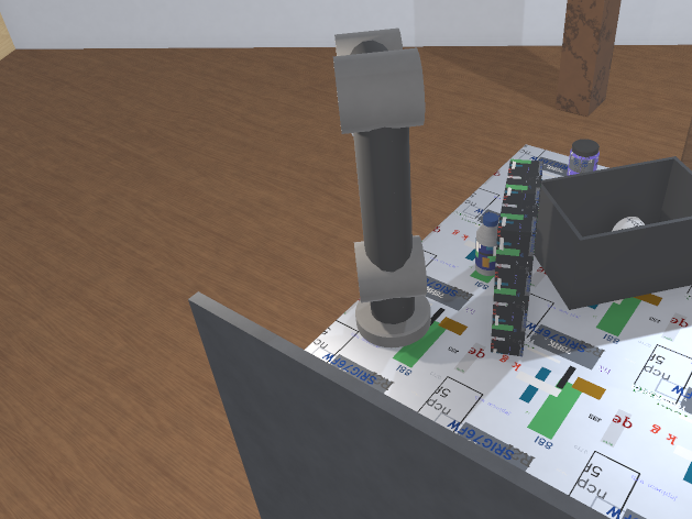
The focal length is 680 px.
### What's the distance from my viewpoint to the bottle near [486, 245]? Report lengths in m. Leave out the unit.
1.3

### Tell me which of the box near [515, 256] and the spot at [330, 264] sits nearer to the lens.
box near [515, 256]

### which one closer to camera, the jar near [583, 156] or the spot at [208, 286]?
jar near [583, 156]

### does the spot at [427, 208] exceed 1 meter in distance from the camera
yes

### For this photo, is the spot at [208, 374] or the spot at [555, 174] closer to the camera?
spot at [555, 174]

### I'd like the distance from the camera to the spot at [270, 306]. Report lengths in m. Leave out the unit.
2.4

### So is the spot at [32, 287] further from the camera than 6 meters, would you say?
no

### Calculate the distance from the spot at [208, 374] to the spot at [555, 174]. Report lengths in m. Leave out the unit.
1.3

